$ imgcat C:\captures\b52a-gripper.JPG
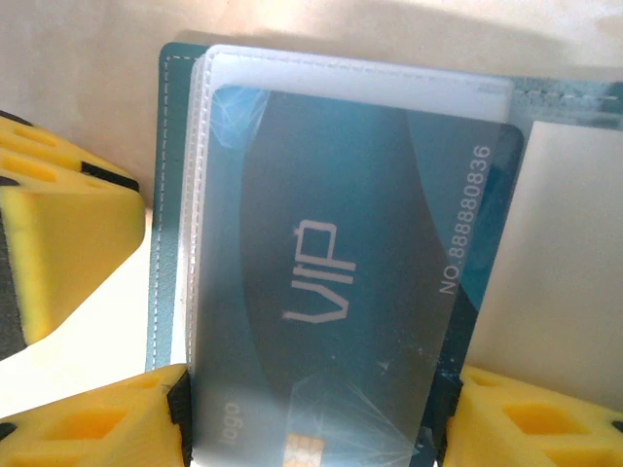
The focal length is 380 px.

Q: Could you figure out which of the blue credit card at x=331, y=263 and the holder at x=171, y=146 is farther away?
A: The holder
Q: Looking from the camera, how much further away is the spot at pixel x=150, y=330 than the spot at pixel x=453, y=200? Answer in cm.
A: 4.8 cm
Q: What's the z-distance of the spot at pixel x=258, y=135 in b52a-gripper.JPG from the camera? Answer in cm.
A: 6.7 cm
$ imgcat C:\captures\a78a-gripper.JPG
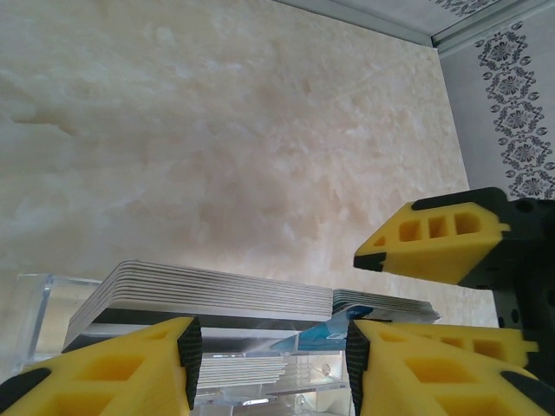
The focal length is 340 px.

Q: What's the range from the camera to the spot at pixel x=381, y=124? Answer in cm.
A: 41.8 cm
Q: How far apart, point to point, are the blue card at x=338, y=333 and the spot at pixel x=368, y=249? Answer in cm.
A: 4.5 cm
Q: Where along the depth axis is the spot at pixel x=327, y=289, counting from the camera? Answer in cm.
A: 13.9 cm
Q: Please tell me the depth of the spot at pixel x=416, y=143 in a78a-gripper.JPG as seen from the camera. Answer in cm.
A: 47.2 cm
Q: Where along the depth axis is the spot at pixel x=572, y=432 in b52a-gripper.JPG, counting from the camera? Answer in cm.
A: 6.3 cm
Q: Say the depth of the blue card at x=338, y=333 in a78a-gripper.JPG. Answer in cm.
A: 17.0 cm
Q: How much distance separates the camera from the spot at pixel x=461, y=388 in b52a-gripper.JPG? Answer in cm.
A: 7.5 cm
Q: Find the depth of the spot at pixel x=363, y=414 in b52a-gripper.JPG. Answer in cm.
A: 7.8 cm
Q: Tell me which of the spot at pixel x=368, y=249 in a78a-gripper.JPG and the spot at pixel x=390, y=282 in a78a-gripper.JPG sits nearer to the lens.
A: The spot at pixel x=368, y=249 in a78a-gripper.JPG
